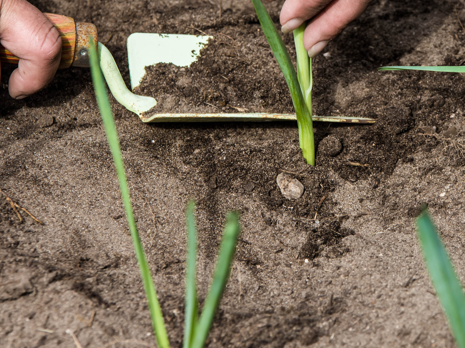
Work out whether the spot at pixel x=388, y=254 or the spot at pixel x=404, y=9 is the more distant one. Tell me briefly. -> The spot at pixel x=404, y=9.
Distance from the spot at pixel x=388, y=254 to the spot at pixel x=396, y=250, in cm? Tell me briefly. -> Straight line: 0.5 centimetres.
What's the camera's distance to the metal trowel blade at x=182, y=59, in cm? Tell me briefly. -> I'd say 46.8 centimetres.
